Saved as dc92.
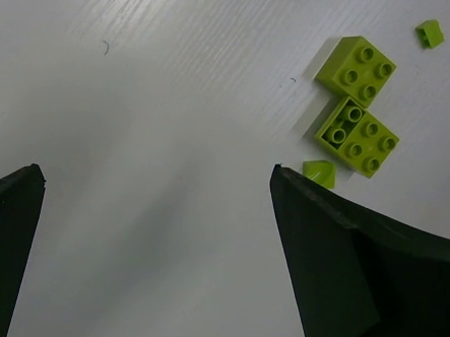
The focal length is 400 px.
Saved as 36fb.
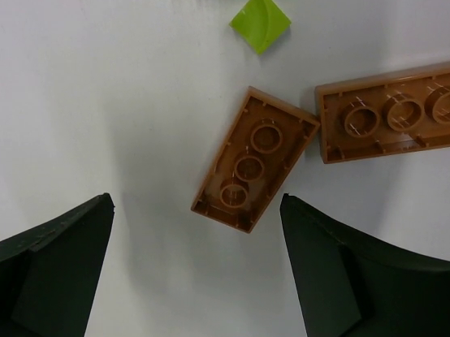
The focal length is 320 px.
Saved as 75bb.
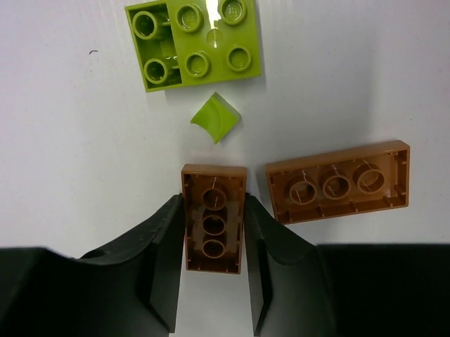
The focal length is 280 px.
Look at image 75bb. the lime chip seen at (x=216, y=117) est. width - 1.6 centimeters
